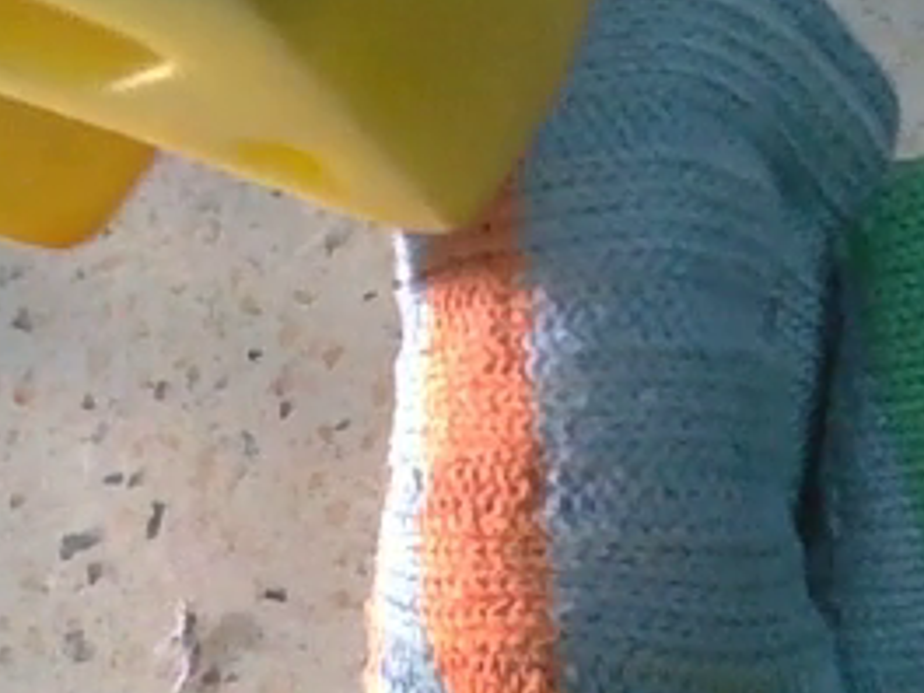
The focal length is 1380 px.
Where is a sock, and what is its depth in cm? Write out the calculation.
Location: (614, 344)
Opposite edges: (397, 399), (813, 422)
Size in pixels = √((813 − 397)² + (422 − 399)²) = 417 px
True size ≈ 2.8 cm
Distance = focal length × true size / size in pixels = 1380 × 2.8 / 417 = 9.3 cm
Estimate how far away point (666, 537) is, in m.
0.084
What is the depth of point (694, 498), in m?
0.085
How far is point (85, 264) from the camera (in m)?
0.166
